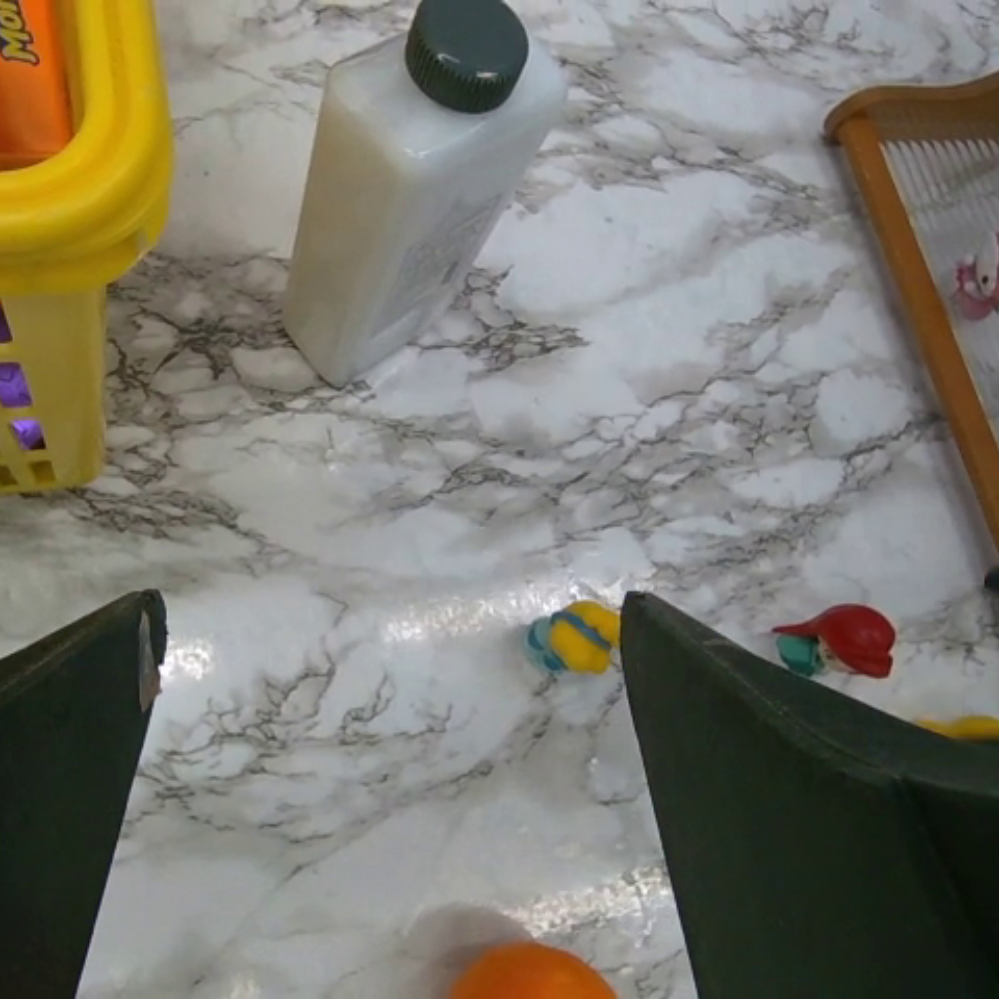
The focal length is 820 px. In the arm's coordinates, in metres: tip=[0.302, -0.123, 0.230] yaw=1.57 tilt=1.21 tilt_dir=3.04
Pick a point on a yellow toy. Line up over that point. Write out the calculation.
Yellow toy: at (573, 639)
Where the gripper would land: (278, 709)
Offset right in the image ≈ 0.115 m
Offset up in the image ≈ 0.026 m
Image right, in the arm's axes = (cos(yaw), sin(yaw)) = (cos(1.57), sin(1.57)) = (0.001, 1.000)
Image up, in the arm's axes = (-sin(yaw), cos(yaw)) = (-1.000, 0.001)
Move = offset right · image right + offset up · image up = 0.115 · (0.001, 1.000) + 0.026 · (-1.000, 0.001) = (-0.026, 0.115) m
Target = tip + move = (0.302, -0.123) + (-0.026, 0.115) = (0.276, -0.008) m
Distance to move = √((-0.026)² + 0.115²) = 0.118 m
Already lined up (within 0.02 m)? 0.118 ≥ 0.02, so no
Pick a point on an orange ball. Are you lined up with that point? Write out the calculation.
Orange ball: at (527, 968)
Where the gripper would land: (278, 709)
Offset right in the image ≈ 0.090 m
Offset up in the image ≈ -0.095 m
Image right, in the arm's axes = (cos(yaw), sin(yaw)) = (cos(1.57), sin(1.57)) = (0.001, 1.000)
Image up, in the arm's axes = (-sin(yaw), cos(yaw)) = (-1.000, 0.001)
Move = offset right · image right + offset up · image up = 0.090 · (0.001, 1.000) + (-0.095) · (-1.000, 0.001) = (0.095, 0.090) m
Target = tip + move = (0.302, -0.123) + (0.095, 0.090) = (0.397, -0.033) m
Distance to move = √(0.095² + 0.090²) = 0.131 m
Lined up (within 0.02 m)? 0.131 ≥ 0.02, so no
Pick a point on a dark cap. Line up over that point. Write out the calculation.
Dark cap: at (467, 50)
Where the gripper would land: (278, 709)
Offset right in the image ≈ 0.028 m
Offset up in the image ≈ 0.172 m
Image right, in the arm's axes = (cos(yaw), sin(yaw)) = (cos(1.57), sin(1.57)) = (0.001, 1.000)
Image up, in the arm's axes = (-sin(yaw), cos(yaw)) = (-1.000, 0.001)
Move = offset right · image right + offset up · image up = 0.028 · (0.001, 1.000) + 0.172 · (-1.000, 0.001) = (-0.172, 0.028) m
Target = tip + move = (0.302, -0.123) + (-0.172, 0.028) = (0.130, -0.095) m
Distance to move = √((-0.172)² + 0.028²) = 0.174 m
Already lined up (within 0.02 m)? 0.174 ≥ 0.02, so no
